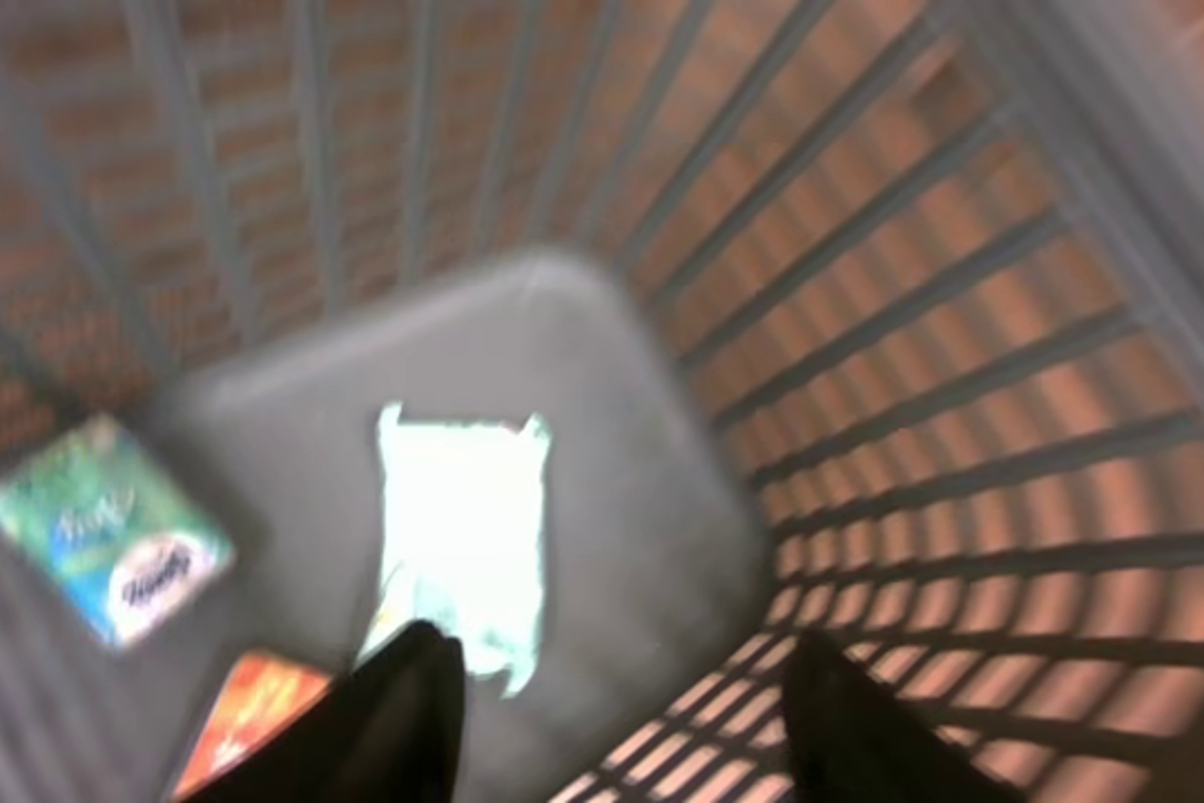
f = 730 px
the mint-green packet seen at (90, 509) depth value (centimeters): 26.5
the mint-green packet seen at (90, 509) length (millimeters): 77
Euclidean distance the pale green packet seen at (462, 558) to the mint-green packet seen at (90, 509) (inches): 5.7
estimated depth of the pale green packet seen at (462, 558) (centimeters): 33.2
